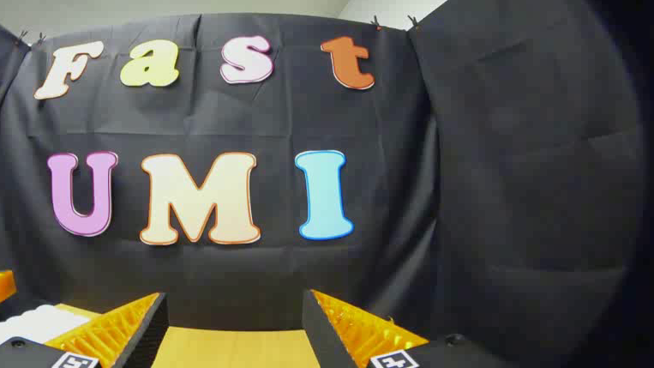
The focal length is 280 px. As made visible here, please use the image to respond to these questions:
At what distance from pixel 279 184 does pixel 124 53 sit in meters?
0.891

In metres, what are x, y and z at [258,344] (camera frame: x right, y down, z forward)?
(-0.155, 0.531, 0.661)

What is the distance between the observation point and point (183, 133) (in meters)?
0.782

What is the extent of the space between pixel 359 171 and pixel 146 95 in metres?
0.810

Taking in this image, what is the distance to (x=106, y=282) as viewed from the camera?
2.013 ft

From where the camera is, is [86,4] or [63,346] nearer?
[63,346]

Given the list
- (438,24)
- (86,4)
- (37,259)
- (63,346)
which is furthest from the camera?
(86,4)

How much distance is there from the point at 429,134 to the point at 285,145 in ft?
1.930

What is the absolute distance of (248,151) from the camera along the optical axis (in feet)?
2.744

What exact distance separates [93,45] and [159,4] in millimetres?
1918

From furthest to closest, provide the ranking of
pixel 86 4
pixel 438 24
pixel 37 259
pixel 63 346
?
pixel 86 4 > pixel 438 24 > pixel 37 259 > pixel 63 346

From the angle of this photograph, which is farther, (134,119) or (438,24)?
(438,24)

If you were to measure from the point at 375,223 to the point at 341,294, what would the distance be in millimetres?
274

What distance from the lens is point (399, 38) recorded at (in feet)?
3.933

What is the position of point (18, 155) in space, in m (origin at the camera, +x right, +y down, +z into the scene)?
(-1.116, -0.118, 0.523)

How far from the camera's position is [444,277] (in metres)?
0.890

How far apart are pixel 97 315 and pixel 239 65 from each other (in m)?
1.162

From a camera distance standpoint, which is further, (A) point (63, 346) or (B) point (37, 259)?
(B) point (37, 259)

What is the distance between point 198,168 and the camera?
768 millimetres

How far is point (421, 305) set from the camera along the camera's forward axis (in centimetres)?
89.2

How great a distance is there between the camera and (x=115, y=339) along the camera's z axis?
7.0 cm

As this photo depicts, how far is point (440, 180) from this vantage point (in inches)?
39.98

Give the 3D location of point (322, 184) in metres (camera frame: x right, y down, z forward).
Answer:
(-0.013, 0.000, 0.869)
